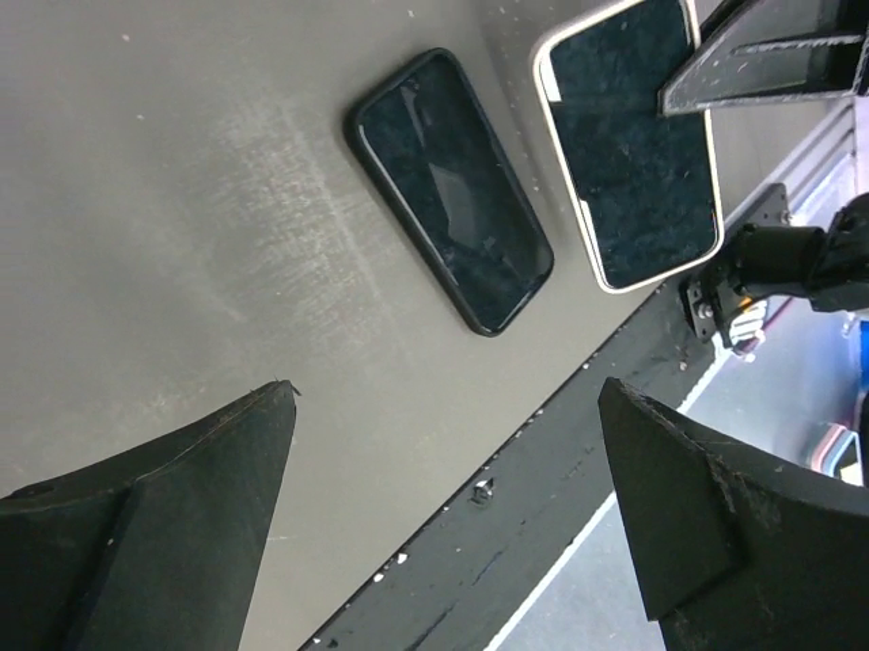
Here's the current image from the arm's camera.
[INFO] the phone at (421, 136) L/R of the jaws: Left.
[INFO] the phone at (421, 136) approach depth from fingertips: 16.1 cm.
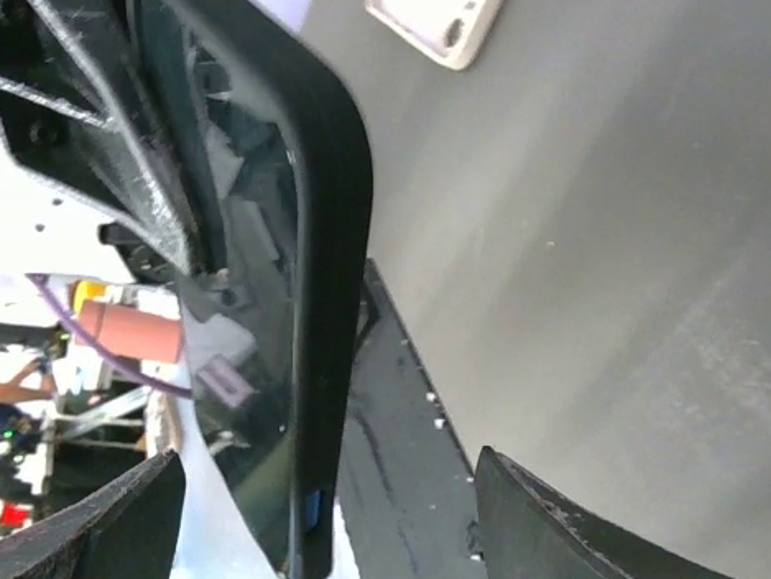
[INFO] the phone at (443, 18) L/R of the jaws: Right.
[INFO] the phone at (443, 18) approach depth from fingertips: 32.6 cm.
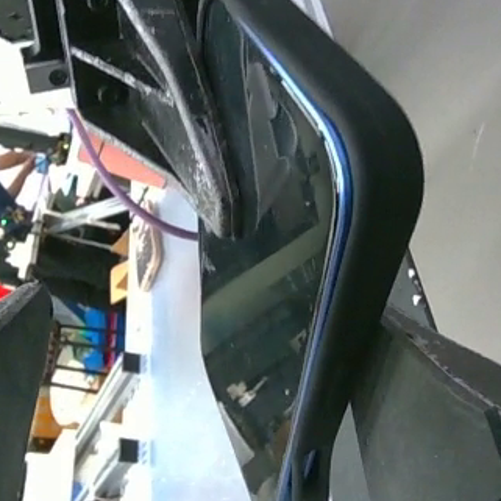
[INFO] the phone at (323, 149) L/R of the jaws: Right.
